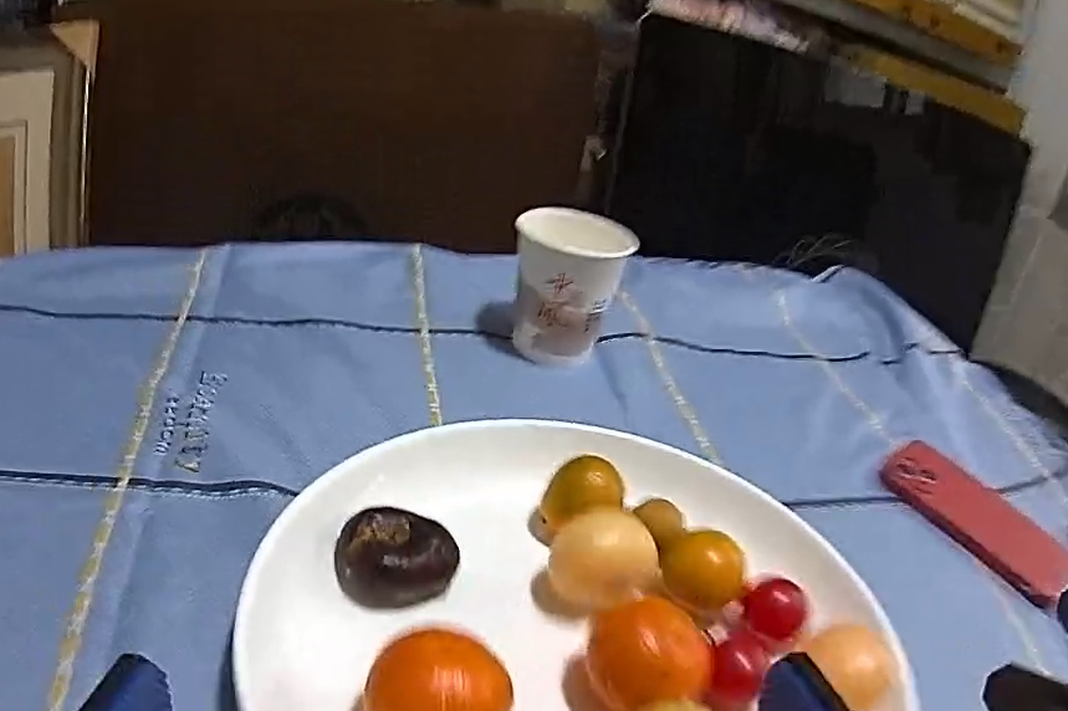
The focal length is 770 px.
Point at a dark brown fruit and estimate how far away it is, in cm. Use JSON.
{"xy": [397, 555], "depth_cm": 28.9}
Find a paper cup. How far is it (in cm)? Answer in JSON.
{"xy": [571, 285], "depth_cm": 43.9}
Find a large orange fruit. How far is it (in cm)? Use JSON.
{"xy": [438, 697], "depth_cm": 22.2}
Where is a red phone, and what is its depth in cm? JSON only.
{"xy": [979, 536], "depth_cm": 38.9}
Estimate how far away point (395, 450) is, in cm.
33.2
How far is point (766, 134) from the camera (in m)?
1.175
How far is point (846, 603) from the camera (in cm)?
29.8
